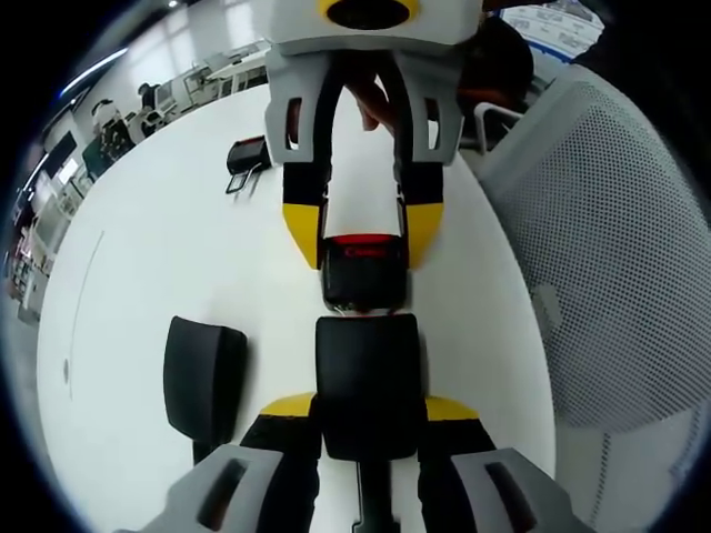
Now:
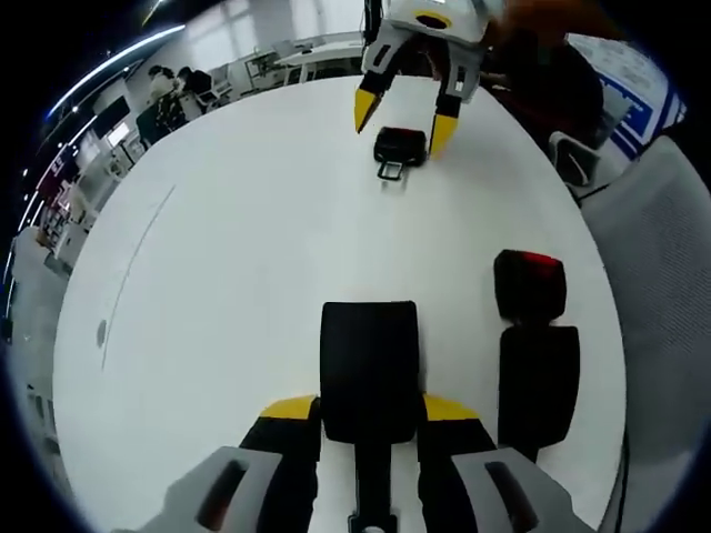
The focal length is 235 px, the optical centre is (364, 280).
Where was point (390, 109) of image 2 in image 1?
hidden
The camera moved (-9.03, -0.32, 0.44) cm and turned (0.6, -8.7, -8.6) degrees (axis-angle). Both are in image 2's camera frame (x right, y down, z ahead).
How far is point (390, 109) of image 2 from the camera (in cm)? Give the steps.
Match in image 1: hidden, so can't triangulate
Estimated depth ≈ 28.4 cm
